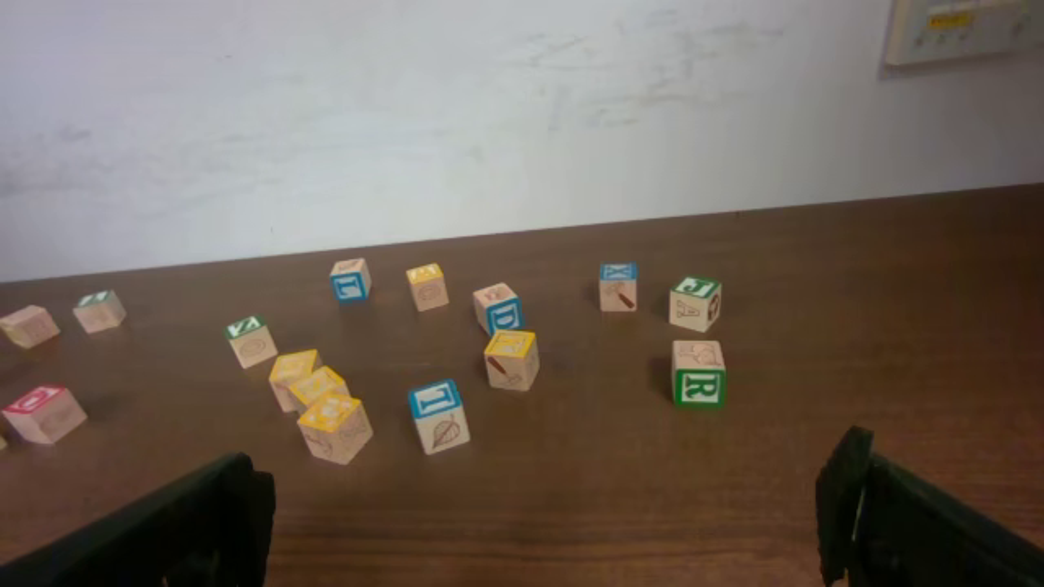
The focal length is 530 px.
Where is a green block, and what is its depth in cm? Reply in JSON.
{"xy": [697, 382], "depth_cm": 33.2}
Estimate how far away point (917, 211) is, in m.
0.554
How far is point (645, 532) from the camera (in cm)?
26.9
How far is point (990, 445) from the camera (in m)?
0.288
